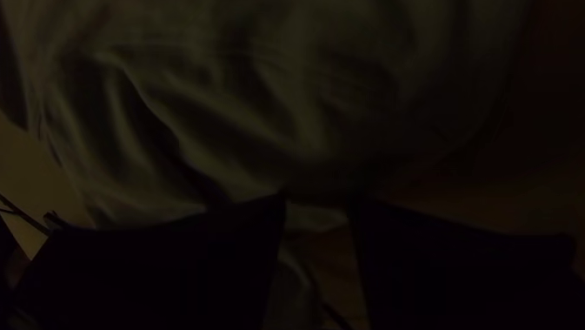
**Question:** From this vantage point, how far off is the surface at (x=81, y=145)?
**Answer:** 10.1 cm

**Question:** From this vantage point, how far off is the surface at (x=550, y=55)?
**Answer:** 6.7 cm

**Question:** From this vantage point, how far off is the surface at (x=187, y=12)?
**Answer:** 7.3 cm

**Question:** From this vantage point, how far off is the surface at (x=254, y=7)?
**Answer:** 6.9 cm

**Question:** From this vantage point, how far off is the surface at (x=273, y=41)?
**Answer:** 7.4 cm

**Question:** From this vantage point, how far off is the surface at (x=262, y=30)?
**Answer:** 7.3 cm

